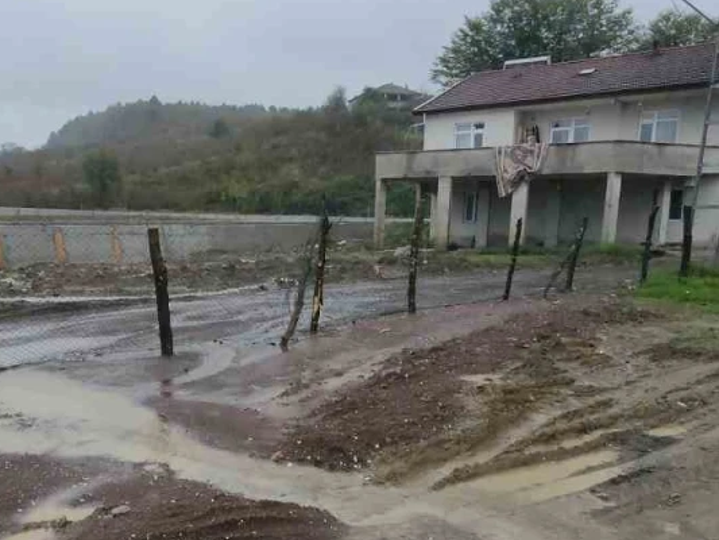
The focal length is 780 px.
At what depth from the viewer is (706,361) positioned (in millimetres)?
10914

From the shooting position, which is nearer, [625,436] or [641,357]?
[625,436]

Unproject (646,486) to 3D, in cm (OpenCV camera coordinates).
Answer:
(227, 176, 654)

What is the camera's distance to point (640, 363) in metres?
10.7

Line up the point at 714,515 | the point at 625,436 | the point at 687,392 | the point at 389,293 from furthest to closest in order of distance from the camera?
the point at 389,293 > the point at 687,392 > the point at 625,436 > the point at 714,515

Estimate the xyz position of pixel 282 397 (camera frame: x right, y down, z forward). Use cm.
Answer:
(-92, 149, 896)

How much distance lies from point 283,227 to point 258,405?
24.7 m

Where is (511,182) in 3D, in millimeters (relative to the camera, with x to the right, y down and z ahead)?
(5488, -3160, 30670)

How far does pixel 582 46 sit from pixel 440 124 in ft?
63.9

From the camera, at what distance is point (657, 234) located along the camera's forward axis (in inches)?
1290

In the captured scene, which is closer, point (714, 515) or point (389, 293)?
point (714, 515)

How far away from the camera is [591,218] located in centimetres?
3335

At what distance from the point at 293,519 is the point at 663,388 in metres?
5.59

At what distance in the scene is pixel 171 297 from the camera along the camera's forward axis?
689 inches

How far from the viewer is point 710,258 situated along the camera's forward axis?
26.2m

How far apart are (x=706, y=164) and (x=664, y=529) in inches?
1137

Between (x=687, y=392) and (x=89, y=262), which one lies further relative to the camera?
(x=89, y=262)

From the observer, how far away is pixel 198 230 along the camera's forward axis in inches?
1145

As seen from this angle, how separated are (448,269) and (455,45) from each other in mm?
32828

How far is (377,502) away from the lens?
6.05m

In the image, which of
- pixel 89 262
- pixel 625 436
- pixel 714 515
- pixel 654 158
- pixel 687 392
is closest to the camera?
pixel 714 515

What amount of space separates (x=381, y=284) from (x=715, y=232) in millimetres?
18562

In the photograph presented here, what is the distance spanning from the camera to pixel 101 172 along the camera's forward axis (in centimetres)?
5096
